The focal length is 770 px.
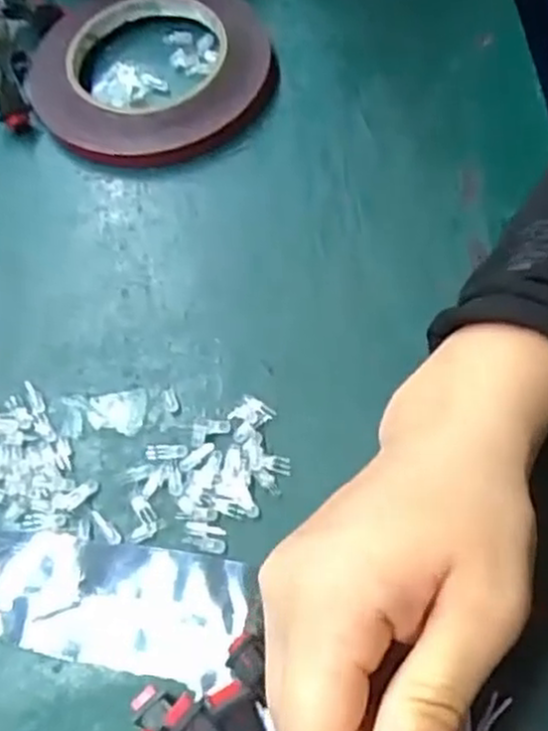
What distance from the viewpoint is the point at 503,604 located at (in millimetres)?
186

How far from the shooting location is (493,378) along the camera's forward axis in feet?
0.78

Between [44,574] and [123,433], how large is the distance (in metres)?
0.06

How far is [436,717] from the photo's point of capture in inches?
7.19

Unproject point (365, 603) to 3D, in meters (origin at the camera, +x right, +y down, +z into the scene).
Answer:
(0.023, 0.059, 0.186)

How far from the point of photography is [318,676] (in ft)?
0.61

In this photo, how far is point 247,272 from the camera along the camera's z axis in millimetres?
349

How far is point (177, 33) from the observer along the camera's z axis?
432mm

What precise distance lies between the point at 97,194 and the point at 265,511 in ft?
0.60

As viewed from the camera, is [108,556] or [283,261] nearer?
[108,556]

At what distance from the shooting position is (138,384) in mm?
330

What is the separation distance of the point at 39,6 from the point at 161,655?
0.35 m

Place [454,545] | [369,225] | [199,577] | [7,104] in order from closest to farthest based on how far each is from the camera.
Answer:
[454,545]
[199,577]
[369,225]
[7,104]

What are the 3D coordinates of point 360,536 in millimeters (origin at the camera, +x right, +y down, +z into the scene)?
(23, 45, 198)

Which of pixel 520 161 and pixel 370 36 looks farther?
pixel 370 36

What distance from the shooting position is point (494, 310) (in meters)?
0.26

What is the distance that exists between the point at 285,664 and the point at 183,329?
0.589 ft

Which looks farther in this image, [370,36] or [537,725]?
[370,36]

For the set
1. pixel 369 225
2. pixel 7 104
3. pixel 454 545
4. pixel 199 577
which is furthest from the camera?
pixel 7 104

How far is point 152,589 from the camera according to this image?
0.932ft

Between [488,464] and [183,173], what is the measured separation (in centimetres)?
23.6

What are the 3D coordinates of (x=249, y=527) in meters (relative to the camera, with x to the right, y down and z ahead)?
(-0.009, 0.062, 0.290)

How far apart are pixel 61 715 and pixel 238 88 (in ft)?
0.96
